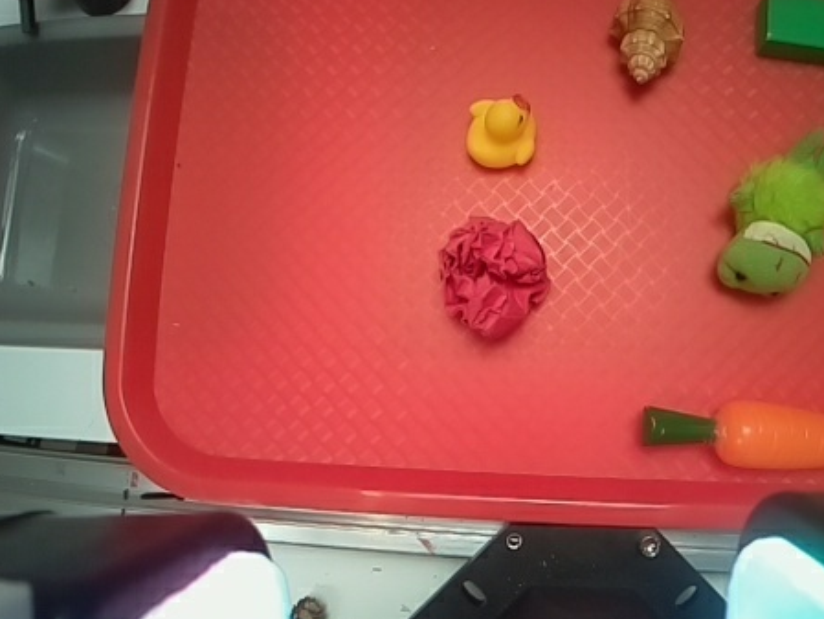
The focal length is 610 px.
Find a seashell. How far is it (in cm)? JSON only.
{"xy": [646, 26], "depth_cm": 26.9}
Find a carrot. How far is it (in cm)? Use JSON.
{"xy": [790, 434], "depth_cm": 25.6}
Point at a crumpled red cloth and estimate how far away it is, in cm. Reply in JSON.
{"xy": [492, 276], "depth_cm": 25.5}
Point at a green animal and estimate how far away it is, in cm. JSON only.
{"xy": [779, 223], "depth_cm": 25.5}
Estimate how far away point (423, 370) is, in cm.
28.1
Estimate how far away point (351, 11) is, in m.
0.302
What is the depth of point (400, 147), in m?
0.293
